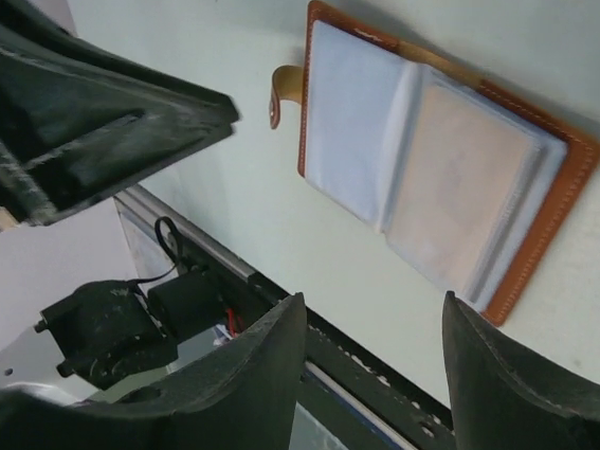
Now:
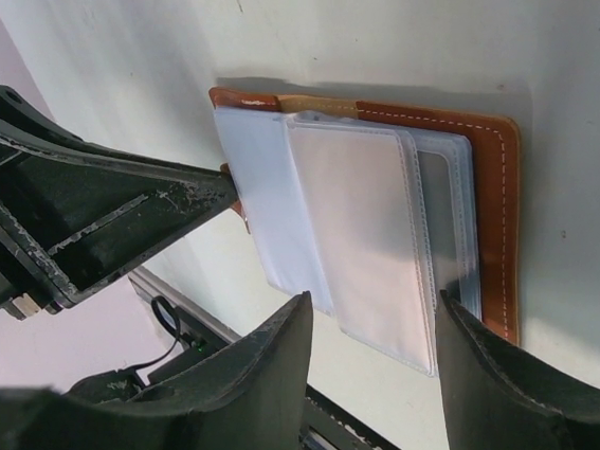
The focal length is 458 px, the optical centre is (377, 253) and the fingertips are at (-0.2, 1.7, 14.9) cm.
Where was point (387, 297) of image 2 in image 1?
[453, 237]
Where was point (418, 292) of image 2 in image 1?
[483, 245]
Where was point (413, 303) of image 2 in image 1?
[477, 251]
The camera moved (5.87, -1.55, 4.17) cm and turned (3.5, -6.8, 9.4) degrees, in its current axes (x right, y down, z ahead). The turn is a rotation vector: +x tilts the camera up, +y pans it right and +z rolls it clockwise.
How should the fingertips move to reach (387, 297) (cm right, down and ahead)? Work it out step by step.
Match in image 1: (453, 237)
Lens distortion: small
Corrected for the turn = (453, 237) rotated by (-3.5, 6.8, -9.4) degrees = (508, 248)
Parallax in x = 508 - 387 = 121 px
Pixels from centre = 508 - 377 = 131 px
Depth = (focal length * move right - pixels from centre * move ahead) / parallax = (458 * 5.87 - 131 * 4.17) / 121 = (2688.46 - 546.27) / 121 = 2142.19 / 121 = 17.7 cm
Right of the camera = (x - centre x) * depth / focal length = (387 - 377) * 17.7 / 458 = 0.4 cm
Down from the camera = (y - centre y) * depth / focal length = (297 - 253) * 17.7 / 458 = 1.7 cm
From the fingertips = (right, down, depth) - fingertips = (0.4, 1.7, 17.7) - (-0.2, 1.7, 14.9) = (0.6, 0.0, 2.8) cm
Would closing now pinch that exact spot? no
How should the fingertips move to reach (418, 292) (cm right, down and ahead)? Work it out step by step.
Match in image 1: (483, 245)
Lens distortion: small
Corrected for the turn = (483, 245) rotated by (-3.5, 6.8, -9.4) degrees = (541, 251)
Parallax in x = 541 - 418 = 123 px
Pixels from centre = 541 - 377 = 164 px
Depth = (focal length * move right - pixels from centre * move ahead) / parallax = (458 * 5.87 - 164 * 4.17) / 123 = (2688.46 - 683.88) / 123 = 2004.58 / 123 = 16.3 cm
Right of the camera = (x - centre x) * depth / focal length = (418 - 377) * 16.3 / 458 = 1.5 cm
Down from the camera = (y - centre y) * depth / focal length = (292 - 253) * 16.3 / 458 = 1.4 cm
From the fingertips = (right, down, depth) - fingertips = (1.5, 1.4, 16.3) - (-0.2, 1.7, 14.9) = (1.7, -0.3, 1.4) cm
Would closing now pinch that exact spot? maybe
